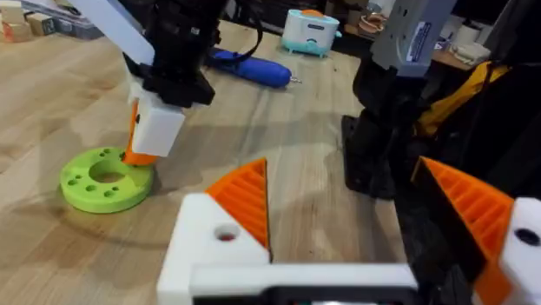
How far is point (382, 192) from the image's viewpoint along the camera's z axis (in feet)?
1.415

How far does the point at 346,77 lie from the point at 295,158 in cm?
39.1

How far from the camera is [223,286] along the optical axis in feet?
0.337

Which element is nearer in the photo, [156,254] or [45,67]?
[156,254]

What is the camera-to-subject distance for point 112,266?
0.903 feet

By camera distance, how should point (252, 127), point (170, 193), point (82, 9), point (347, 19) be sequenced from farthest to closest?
point (347, 19) → point (252, 127) → point (170, 193) → point (82, 9)

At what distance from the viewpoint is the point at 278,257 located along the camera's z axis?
321mm

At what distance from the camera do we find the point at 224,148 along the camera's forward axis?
1.457 ft

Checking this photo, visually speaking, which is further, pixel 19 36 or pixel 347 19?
pixel 347 19

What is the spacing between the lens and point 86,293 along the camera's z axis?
9.95 inches

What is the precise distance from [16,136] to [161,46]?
24.3 cm

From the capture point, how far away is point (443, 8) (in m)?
0.352

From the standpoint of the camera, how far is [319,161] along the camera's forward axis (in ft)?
1.545

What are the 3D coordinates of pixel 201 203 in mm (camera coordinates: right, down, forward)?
(-32, 24, 145)

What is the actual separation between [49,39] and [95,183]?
1.380 feet

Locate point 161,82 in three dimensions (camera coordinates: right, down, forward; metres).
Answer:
(-0.091, -0.059, 0.265)

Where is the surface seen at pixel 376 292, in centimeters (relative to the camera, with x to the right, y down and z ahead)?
(3.2, 4.3, 9.6)

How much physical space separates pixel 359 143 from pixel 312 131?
8.6cm

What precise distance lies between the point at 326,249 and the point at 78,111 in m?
0.375

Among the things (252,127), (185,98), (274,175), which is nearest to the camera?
(185,98)

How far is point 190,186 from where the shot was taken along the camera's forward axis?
0.371 metres

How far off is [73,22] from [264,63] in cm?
36.3

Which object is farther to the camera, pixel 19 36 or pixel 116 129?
pixel 19 36
